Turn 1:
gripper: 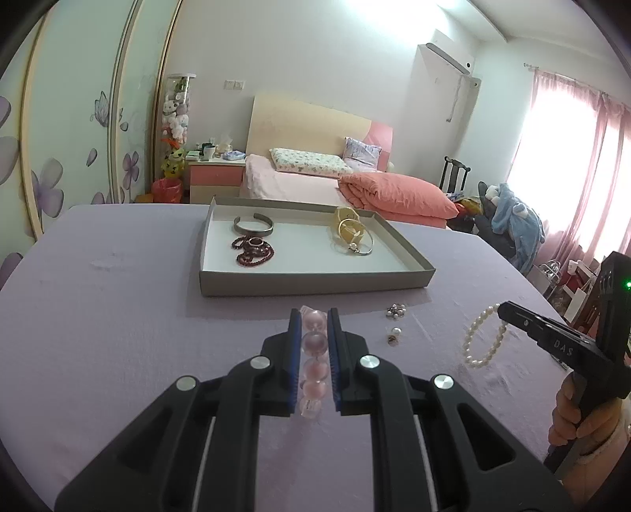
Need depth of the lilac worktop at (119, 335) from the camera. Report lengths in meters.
0.17 m.
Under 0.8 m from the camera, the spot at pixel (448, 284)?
Yes.
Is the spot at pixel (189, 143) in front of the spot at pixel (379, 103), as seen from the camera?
Yes.
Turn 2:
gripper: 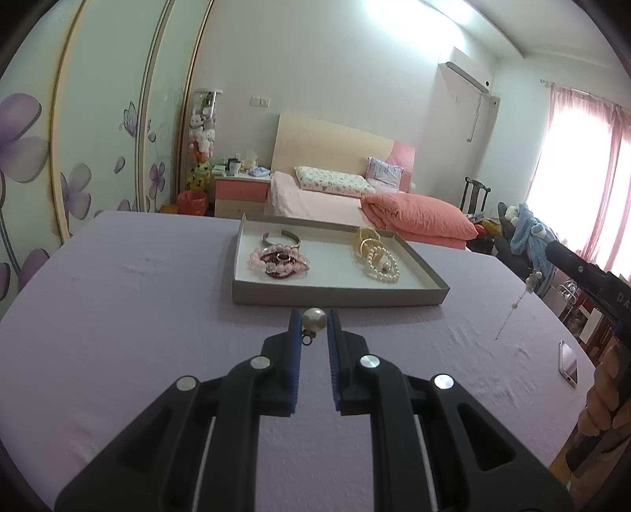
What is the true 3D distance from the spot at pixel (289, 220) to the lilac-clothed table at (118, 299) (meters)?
0.32 m.
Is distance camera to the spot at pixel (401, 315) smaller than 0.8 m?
Yes.
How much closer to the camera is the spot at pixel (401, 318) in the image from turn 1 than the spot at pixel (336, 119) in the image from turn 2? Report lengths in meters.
1.76 m.
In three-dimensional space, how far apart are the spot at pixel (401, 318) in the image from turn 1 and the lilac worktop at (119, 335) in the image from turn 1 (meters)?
0.32 m.
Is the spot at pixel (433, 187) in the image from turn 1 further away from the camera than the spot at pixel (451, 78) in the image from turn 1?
No.
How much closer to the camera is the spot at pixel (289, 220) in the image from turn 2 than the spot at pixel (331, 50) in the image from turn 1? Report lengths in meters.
1.19 m.
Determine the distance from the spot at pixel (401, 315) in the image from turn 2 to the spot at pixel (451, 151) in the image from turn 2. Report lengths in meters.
3.00 m.
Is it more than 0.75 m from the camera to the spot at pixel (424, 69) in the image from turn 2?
Yes.
